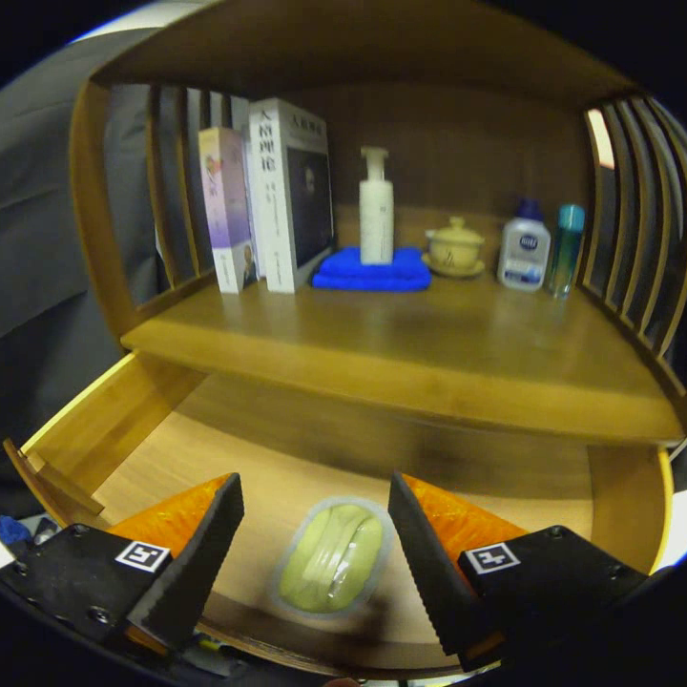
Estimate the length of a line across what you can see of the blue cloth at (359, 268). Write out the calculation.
True span ≈ 12.8 cm
Edges: (318, 268), (428, 269)
Span in pixels = √((428 − 318)² + (269 − 268)²) = 110 px
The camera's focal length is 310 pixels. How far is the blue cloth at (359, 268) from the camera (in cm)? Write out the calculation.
Depth = focal length × true span / span in pixels = 310 × 12.8 / 110 = 36.1 cm
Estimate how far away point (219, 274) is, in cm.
35.5
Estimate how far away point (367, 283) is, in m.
0.341
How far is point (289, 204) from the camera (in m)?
0.298
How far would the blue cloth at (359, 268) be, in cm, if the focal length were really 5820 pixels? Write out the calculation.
Depth = focal length × true span / span in pixels = 5820 × 12.8 / 110 = 677.2 cm
